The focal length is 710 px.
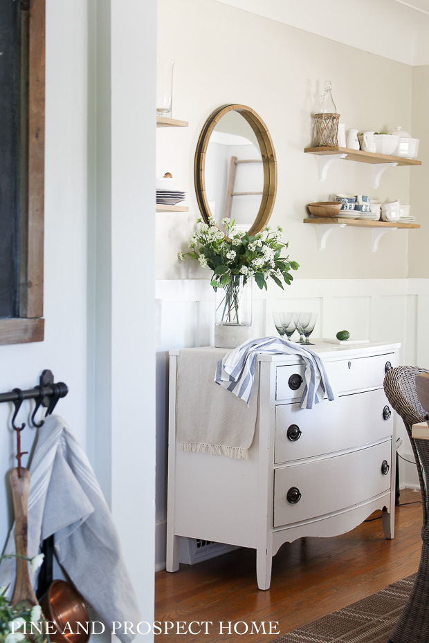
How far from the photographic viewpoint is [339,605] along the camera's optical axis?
2688 mm

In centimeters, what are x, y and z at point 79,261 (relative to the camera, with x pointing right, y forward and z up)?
(-30, 158, 13)

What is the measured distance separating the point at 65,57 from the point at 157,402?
1834 mm

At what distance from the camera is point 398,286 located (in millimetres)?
4434

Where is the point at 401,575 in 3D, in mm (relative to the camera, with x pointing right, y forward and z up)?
(785, 2986, -1067)

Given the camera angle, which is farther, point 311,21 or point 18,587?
point 311,21

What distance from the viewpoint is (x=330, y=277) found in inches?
155

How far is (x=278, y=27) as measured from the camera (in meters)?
3.52

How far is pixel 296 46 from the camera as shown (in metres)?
3.63

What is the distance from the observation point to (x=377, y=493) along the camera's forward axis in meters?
3.35

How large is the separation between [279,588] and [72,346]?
1.73m

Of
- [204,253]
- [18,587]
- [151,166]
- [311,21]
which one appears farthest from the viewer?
[311,21]

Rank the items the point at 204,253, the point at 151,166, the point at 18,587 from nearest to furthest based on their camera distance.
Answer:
the point at 18,587 < the point at 151,166 < the point at 204,253

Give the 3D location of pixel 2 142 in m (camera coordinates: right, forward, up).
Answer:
(-0.41, 1.39, 0.35)

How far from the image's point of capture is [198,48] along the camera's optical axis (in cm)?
314

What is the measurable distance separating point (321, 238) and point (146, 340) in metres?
2.34

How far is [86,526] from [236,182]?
2242mm

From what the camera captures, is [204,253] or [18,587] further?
[204,253]

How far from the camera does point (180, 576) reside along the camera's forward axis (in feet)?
9.74

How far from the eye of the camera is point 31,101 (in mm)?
1410

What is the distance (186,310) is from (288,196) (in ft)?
2.90

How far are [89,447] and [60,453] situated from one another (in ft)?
0.61

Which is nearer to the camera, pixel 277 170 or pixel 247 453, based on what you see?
pixel 247 453
